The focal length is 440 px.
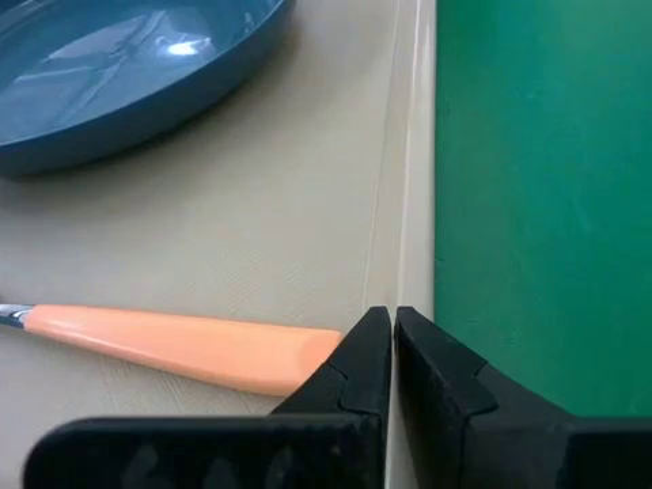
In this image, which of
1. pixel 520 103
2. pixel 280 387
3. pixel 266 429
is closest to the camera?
pixel 266 429

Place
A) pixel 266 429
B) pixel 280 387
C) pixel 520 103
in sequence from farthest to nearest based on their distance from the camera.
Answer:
1. pixel 520 103
2. pixel 280 387
3. pixel 266 429

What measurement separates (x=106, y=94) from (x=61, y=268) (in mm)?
120

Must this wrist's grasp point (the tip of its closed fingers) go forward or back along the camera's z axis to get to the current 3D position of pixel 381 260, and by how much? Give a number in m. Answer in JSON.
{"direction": "forward", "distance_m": 0.051}

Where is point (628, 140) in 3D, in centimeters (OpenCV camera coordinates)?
(13.0, -4.5, 18.0)

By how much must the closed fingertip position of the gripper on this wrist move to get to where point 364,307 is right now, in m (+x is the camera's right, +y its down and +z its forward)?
(-0.003, 0.001, 0.039)

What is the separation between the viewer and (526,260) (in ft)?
0.511

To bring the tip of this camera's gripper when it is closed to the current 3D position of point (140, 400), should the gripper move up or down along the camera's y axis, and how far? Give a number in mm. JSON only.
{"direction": "down", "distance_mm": 31}

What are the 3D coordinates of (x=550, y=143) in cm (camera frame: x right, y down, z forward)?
(9.9, -4.4, 18.7)

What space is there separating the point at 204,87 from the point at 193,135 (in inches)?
1.24

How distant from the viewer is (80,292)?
0.585ft

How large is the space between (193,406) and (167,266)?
0.060 metres

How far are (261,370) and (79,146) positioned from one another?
13.3cm

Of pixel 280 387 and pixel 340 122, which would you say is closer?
pixel 280 387

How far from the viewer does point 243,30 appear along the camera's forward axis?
0.880ft

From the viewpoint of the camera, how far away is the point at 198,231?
0.614ft

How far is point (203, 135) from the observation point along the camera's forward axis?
226 mm

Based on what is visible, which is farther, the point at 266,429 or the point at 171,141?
the point at 171,141

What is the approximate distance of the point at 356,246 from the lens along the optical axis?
0.166 metres

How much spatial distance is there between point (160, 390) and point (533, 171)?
0.541 feet

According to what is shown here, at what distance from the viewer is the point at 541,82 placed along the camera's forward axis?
0.693ft

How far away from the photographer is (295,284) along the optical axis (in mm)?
162

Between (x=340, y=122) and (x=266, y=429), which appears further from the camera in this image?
(x=340, y=122)

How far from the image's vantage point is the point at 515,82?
0.215 metres

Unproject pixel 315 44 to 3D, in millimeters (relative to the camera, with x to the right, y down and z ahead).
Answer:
(-6, -118, 261)

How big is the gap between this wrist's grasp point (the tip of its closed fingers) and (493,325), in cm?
5.3

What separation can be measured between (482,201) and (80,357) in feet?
0.531
